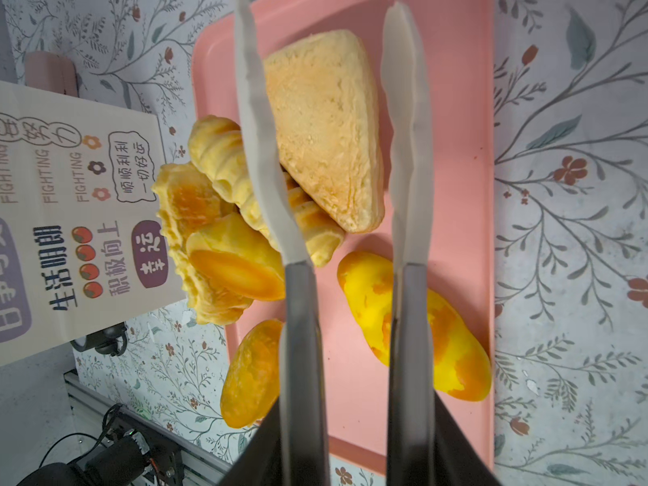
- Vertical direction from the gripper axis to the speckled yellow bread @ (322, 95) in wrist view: up
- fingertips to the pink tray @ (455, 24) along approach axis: 14.8 cm
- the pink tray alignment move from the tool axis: 6.4 cm right, then 12.2 cm up
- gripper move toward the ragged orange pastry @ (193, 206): 14.3 cm left, then 0.2 cm up, then 16.5 cm forward
